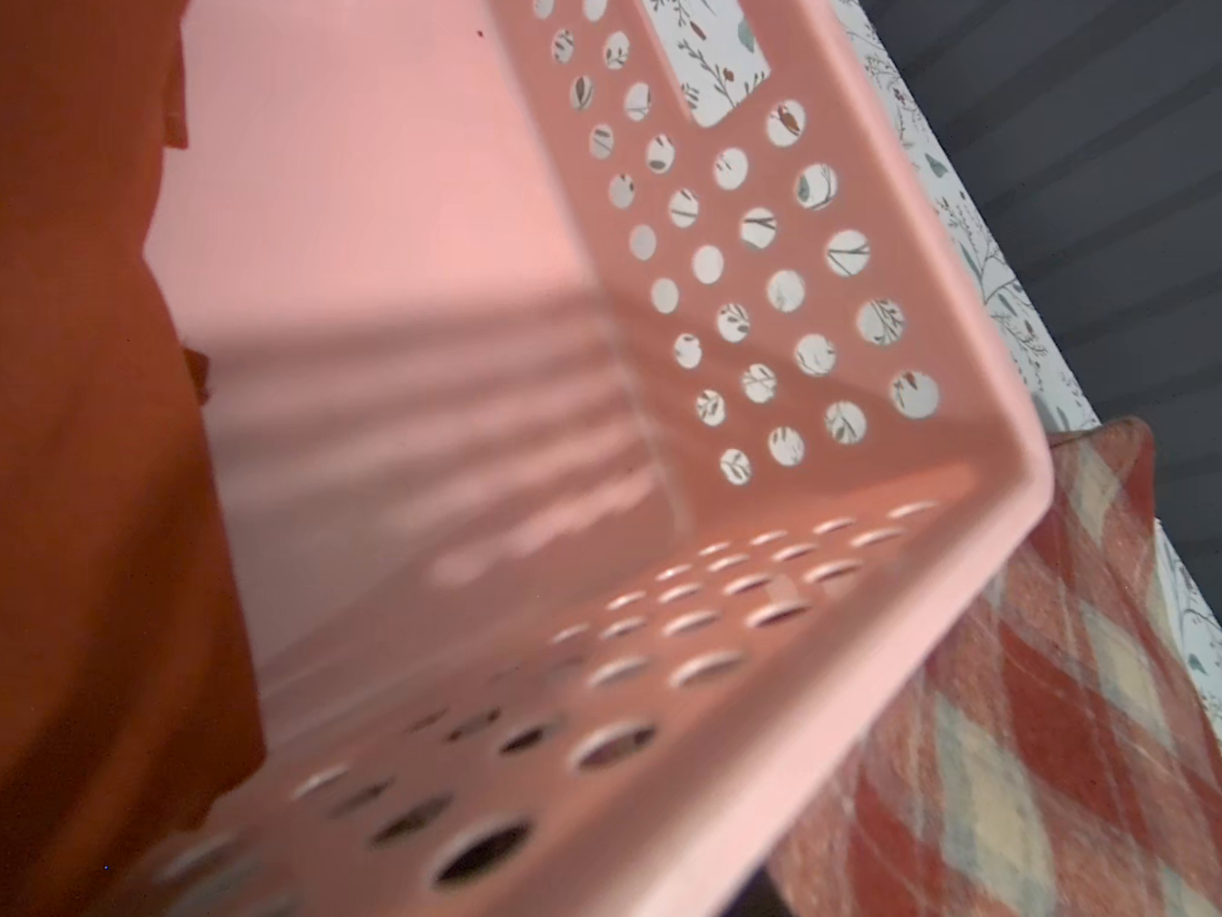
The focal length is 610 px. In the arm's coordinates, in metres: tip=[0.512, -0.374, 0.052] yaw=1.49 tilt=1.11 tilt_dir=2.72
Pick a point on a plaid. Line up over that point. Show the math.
Plaid: at (1031, 790)
Where the gripper would land: (579, 720)
Gap right in the picture ≈ 0.199 m
Gap up in the picture ≈ -0.013 m
Picture right, in the arm's axes = (cos(yaw), sin(yaw)) = (cos(1.49), sin(1.49)) = (0.081, 0.997)
Picture up, in the arm's axes = (-sin(yaw), cos(yaw)) = (-0.997, 0.081)
Move = gap right × picture right + gap up × picture up = 0.199 × (0.081, 0.997) + (-0.013) × (-0.997, 0.081) = (0.029, 0.197) m
Goal = tip + move = (0.512, -0.374) + (0.029, 0.197) = (0.541, -0.177) m
Length of the move = √(0.029² + 0.197²) = 0.199 m
Already lined up (within 0.02 m)? 0.199 ≥ 0.02, so no
